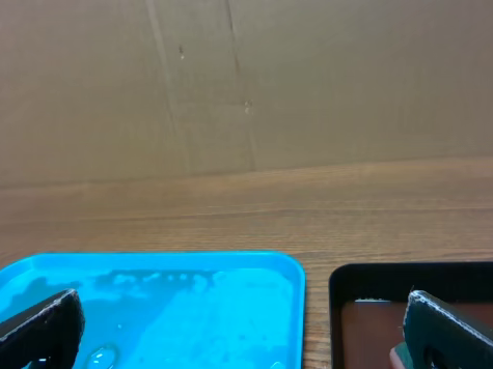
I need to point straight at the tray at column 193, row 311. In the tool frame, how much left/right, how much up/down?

Move 51 mm to the left and 192 mm down.

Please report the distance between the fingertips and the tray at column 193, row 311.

275 mm away.

